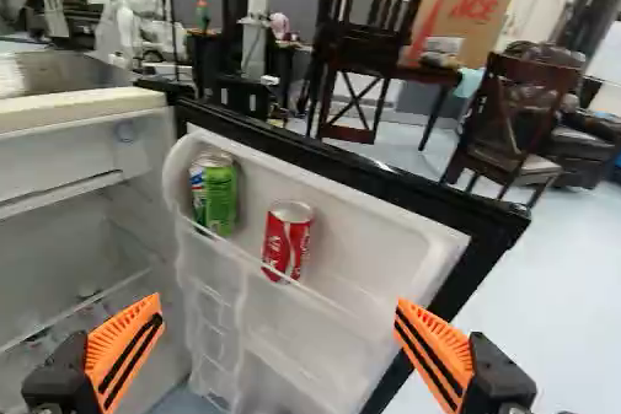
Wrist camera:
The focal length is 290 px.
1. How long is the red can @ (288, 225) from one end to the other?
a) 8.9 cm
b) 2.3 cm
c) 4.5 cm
a
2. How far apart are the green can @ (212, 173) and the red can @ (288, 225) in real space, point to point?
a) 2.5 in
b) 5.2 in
b
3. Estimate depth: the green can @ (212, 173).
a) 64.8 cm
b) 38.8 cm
b
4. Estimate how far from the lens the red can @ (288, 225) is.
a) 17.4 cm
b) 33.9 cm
b
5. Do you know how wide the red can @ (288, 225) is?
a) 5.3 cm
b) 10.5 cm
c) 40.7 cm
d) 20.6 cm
a
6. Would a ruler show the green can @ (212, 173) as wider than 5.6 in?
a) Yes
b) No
b
